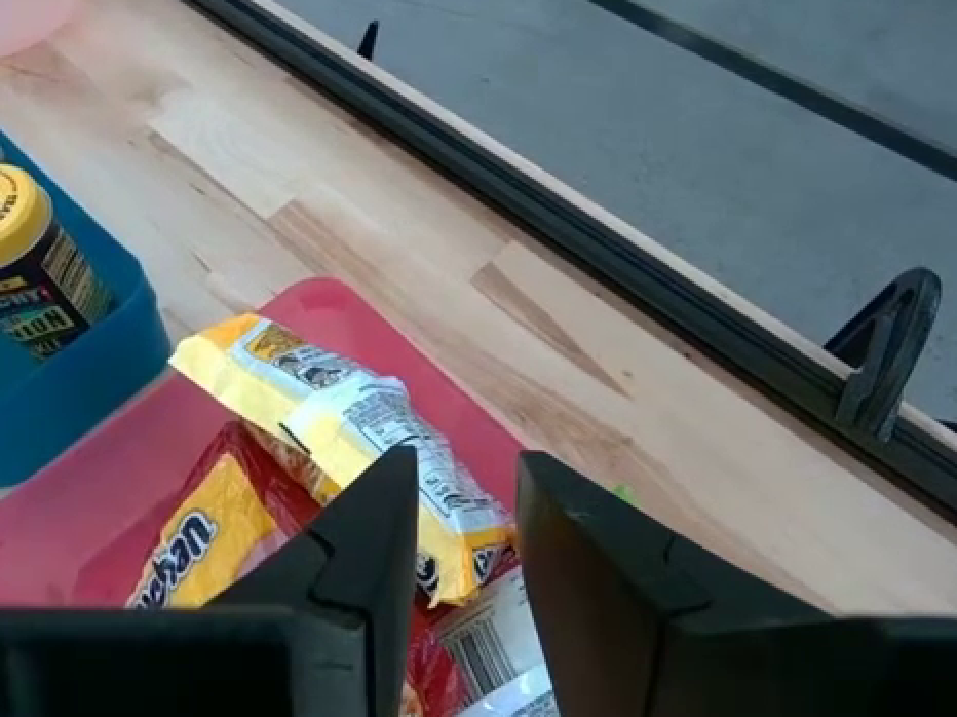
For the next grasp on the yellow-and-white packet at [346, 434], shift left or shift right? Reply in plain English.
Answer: Relative to the end effector, the yellow-and-white packet at [346, 434] falls on the left.
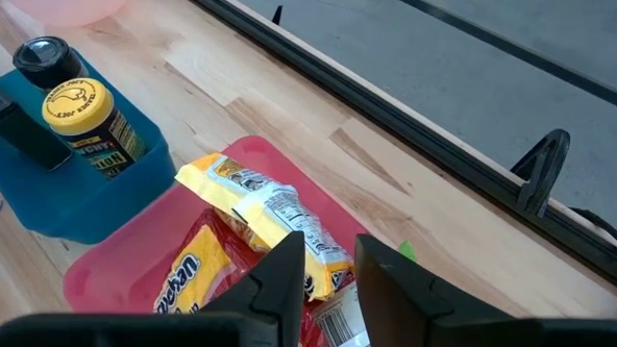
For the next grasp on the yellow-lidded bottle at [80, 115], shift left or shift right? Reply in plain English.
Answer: Relative to the end effector, the yellow-lidded bottle at [80, 115] falls on the left.
